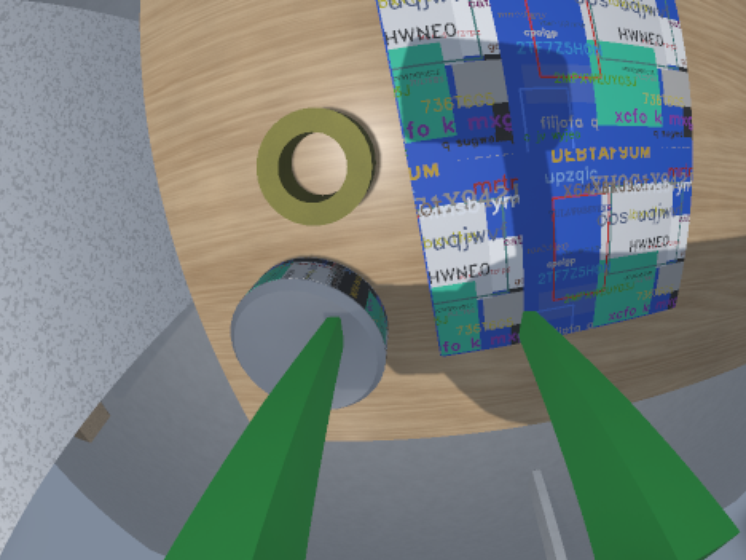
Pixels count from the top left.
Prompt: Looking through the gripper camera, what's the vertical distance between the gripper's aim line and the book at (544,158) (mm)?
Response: up 75 millimeters

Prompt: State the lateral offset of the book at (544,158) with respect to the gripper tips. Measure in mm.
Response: right 53 millimeters

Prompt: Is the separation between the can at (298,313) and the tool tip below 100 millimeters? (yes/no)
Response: yes

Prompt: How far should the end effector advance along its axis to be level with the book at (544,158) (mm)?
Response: 26 millimeters

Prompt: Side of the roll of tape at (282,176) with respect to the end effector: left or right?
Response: left

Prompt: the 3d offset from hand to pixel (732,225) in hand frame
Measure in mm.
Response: right 228 millimeters, then up 53 millimeters, then forward 36 millimeters

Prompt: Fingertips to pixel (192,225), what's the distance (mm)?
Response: 148 millimeters

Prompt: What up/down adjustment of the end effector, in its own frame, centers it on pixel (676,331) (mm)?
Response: down 36 millimeters

